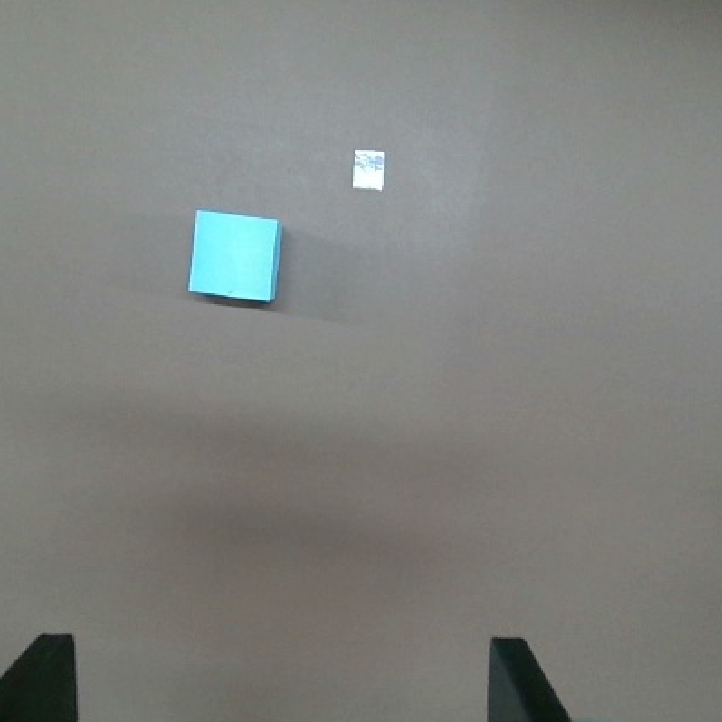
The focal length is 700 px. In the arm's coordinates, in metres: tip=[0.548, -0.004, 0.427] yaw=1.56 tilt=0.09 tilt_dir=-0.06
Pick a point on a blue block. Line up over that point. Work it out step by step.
Blue block: at (237, 247)
Going straight down, the gripper lands at: (319, 366)
Gap right in the picture ~ -0.059 m
Gap up in the picture ~ 0.100 m
Picture right, in the arm's axes = (cos(yaw), sin(yaw)) = (cos(1.56), sin(1.56)) = (0.011, 1.000)
Picture up, in the arm's axes = (-sin(yaw), cos(yaw)) = (-1.000, 0.011)
Move = gap right * picture right + gap up * picture up = -0.059 * (0.011, 1.000) + 0.100 * (-1.000, 0.011) = (-0.101, -0.058) m
Goal = tip + move = (0.548, -0.004) + (-0.101, -0.058) = (0.447, -0.062) m
Length of the move = sqrt((-0.101)**2 + (-0.058)**2) = 0.116 m
Lined up before moving (within 0.02 m)? 0.116 >= 0.02, so no
